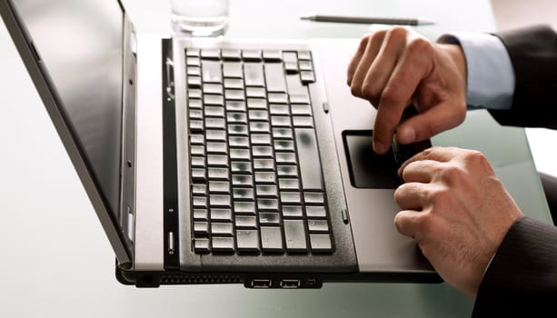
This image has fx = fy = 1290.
Query: the point at x=228, y=22 further than 4 m from cam
Format: JSON
Result: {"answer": false}
Query: the black keyboard key seen at x=309, y=158 further than 4 m from cam
Format: JSON
Result: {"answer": false}
Query: the laptop keyboard seen at x=253, y=153 further than 2.5 m from cam
Format: JSON
Result: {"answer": false}
Query: the point at x=266, y=272 further than 0.7 m from cam
Format: JSON
Result: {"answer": true}
Query: the point at x=247, y=192 further than 0.92 m from cam
Format: JSON
Result: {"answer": true}
Query: the point at x=34, y=163 further than 3 m from cam
Format: JSON
Result: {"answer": false}
Query: Next, the distance between the laptop keyboard seen at x=253, y=153 and the black keyboard key seen at x=309, y=158. I need it in meters. Format: JSON
Result: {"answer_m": 0.08}
Query: In the actual world, the point at x=247, y=192 is how far from the point at x=34, y=163? I need it in meters. Format: JSON
Result: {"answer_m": 0.32}
